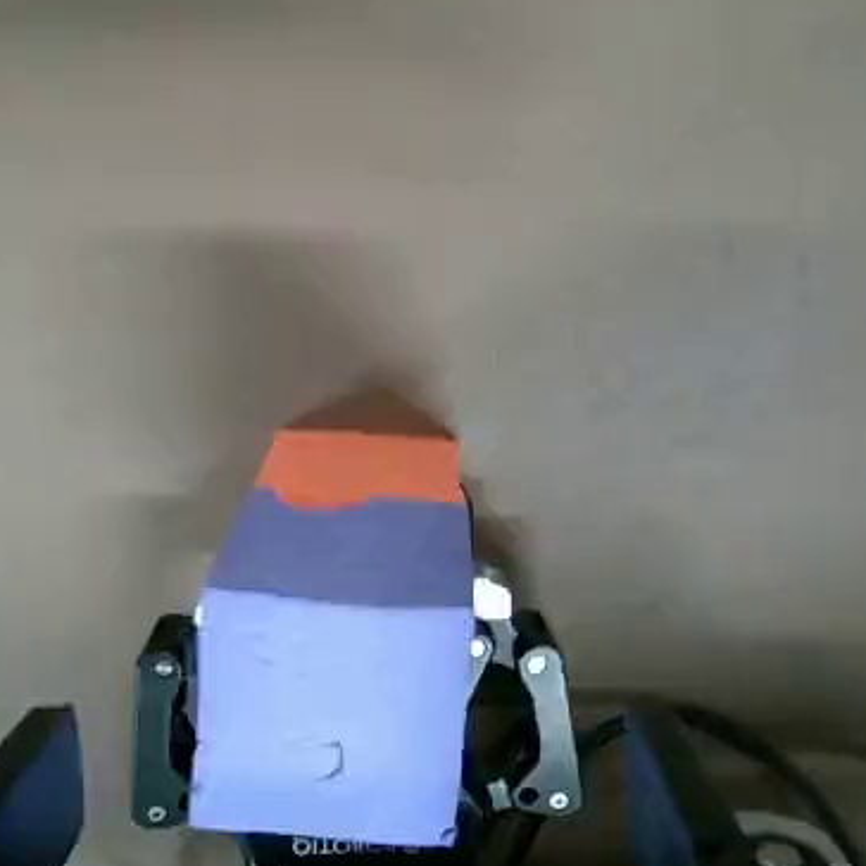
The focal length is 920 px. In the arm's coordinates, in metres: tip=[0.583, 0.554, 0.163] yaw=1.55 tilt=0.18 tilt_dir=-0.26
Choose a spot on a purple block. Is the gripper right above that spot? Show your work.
Purple block: at (329, 707)
Where the gripper would land: (380, 579)
Offset right in the image ≈ -0.010 m
Offset up in the image ≈ -0.024 m
Image right, in the arm's axes = (cos(yaw), sin(yaw)) = (cos(1.55), sin(1.55)) = (0.021, 1.000)
Image up, in the arm's axes = (-sin(yaw), cos(yaw)) = (-1.000, 0.021)
Move = offset right * image right + offset up * image up = -0.010 * (0.021, 1.000) + (-0.024) * (-1.000, 0.021) = (0.024, -0.011) m
Target = tip + move = (0.583, 0.554) + (0.024, -0.011) = (0.607, 0.543) m
Distance to move = sqrt(0.024^2 + (-0.011)^2) = 0.026 m
Lined up (within 0.02 m)? 0.026 >= 0.02, so no
